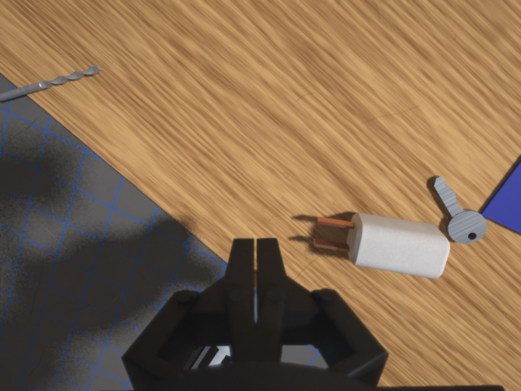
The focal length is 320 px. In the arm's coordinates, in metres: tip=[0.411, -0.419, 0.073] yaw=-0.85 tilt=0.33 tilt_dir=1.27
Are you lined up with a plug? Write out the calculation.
Plug: pixel (391, 244)
Spot straight below the gripper: (274, 204)
Error right in the image ~ 0.058 m
Error up in the image ~ -0.007 m
Image right, in the arm's axes = (cos(yaw), sin(yaw)) = (cos(-0.85), sin(-0.85)) = (0.660, -0.751)
Image up, in the arm's axes = (-sin(yaw), cos(yaw)) = (0.751, 0.660)
Move = error right * image right + error up * image up = 0.058 * (0.660, -0.751) + (-0.007) * (0.751, 0.660) = (0.033, -0.048) m
New position = tip + move = (0.411, -0.419) + (0.033, -0.048) = (0.444, -0.467) m
Distance to move = sqrt(0.033**2 + (-0.048)**2) = 0.058 m
Lined up (within 0.02 m)? 0.058 >= 0.02, so no
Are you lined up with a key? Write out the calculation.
Key: pixel (459, 216)
Spot straight below the gripper: (274, 204)
Error right in the image ~ 0.094 m
Error up in the image ~ 0.001 m
Image right, in the arm's axes = (cos(yaw), sin(yaw)) = (cos(-0.85), sin(-0.85)) = (0.660, -0.751)
Image up, in the arm's axes = (-sin(yaw), cos(yaw)) = (0.751, 0.660)
Move = error right * image right + error up * image up = 0.094 * (0.660, -0.751) + 0.001 * (0.751, 0.660) = (0.063, -0.070) m
New position = tip + move = (0.411, -0.419) + (0.063, -0.070) = (0.474, -0.489) m
Distance to move = sqrt(0.063**2 + (-0.070)**2) = 0.094 m
Lined up (within 0.02 m)? 0.094 >= 0.02, so no
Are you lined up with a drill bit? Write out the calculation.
Drill bit: pixel (48, 83)
Spot straight below the gripper: (274, 204)
Error right in the image ~ -0.127 m
Error up in the image ~ 0.065 m
Image right, in the arm's axes = (cos(yaw), sin(yaw)) = (cos(-0.85), sin(-0.85)) = (0.660, -0.751)
Image up, in the arm's axes = (-sin(yaw), cos(yaw)) = (0.751, 0.660)
Move = error right * image right + error up * image up = -0.127 * (0.660, -0.751) + 0.065 * (0.751, 0.660) = (-0.035, 0.138) m
New position = tip + move = (0.411, -0.419) + (-0.035, 0.138) = (0.376, -0.281) m
Distance to move = sqrt((-0.035)**2 + 0.138**2) = 0.142 m
Lined up (within 0.02 m)? 0.142 >= 0.02, so no
